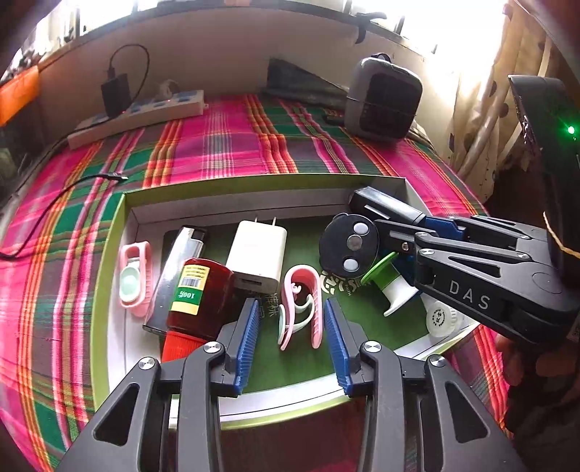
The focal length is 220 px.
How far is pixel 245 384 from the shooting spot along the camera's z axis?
0.07 m

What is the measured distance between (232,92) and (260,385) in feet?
1.53

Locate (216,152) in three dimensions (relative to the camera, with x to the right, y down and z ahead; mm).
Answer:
(-80, -103, 221)

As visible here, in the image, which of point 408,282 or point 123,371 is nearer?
point 123,371

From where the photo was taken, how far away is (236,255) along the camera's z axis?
128mm

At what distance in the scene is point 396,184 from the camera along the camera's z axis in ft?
0.61

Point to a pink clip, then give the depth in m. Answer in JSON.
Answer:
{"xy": [302, 307], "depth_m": 0.123}

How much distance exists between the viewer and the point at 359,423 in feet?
0.32

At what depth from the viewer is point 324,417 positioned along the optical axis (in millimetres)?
99

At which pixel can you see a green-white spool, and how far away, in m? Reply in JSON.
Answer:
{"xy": [392, 286], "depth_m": 0.135}

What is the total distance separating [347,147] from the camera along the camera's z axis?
27.5 centimetres

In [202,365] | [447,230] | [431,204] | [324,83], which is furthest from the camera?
[324,83]

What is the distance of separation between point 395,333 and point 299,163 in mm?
189

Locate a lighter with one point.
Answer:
(179,268)

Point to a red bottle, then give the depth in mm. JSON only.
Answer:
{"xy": [203, 294], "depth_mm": 99}

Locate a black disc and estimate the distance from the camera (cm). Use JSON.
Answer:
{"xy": [349, 245], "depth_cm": 14.4}

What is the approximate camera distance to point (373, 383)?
0.06 m

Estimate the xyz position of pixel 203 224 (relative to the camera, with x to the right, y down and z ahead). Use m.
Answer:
(-0.065, -0.017, 0.160)

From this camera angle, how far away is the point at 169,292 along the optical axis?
4.58 inches

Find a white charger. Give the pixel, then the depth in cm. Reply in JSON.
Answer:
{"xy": [255, 261], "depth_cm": 12.6}

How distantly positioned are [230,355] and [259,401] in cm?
5.0

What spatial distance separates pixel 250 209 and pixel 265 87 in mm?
354

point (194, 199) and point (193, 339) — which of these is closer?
point (193, 339)
